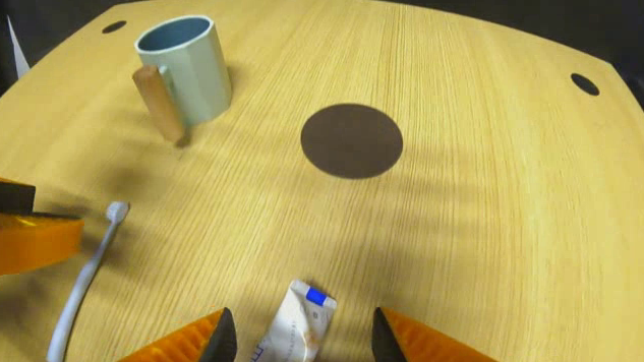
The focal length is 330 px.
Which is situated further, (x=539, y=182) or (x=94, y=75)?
(x=94, y=75)

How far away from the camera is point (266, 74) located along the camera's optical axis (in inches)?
17.91

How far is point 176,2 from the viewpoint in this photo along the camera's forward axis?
666 mm

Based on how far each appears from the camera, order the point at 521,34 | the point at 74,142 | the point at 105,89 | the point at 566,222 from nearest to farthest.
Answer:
the point at 566,222, the point at 74,142, the point at 105,89, the point at 521,34

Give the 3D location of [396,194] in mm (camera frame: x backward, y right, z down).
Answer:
(-337, 79, 17)

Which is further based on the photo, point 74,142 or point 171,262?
point 74,142

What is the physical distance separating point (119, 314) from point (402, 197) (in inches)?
12.77

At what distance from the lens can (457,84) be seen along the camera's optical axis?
452mm

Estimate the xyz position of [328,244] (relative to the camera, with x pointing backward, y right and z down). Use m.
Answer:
(-0.305, 0.006, 0.069)

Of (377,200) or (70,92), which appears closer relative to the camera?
(377,200)

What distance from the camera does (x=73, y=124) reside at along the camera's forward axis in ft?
1.351

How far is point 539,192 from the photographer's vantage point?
1.107 feet

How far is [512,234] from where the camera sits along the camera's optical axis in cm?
30.8

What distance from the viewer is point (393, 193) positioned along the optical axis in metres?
0.338

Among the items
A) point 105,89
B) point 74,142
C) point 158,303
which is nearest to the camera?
point 158,303

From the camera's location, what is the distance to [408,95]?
0.435 metres

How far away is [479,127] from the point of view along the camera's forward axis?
0.401 metres

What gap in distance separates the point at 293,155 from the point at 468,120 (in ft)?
0.805

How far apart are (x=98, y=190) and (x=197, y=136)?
6.06 inches

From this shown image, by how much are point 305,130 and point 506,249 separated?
0.277m

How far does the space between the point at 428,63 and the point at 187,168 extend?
40.8cm

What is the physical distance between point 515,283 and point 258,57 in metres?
0.501

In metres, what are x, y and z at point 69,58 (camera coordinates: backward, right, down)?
(-0.551, -0.599, -0.336)
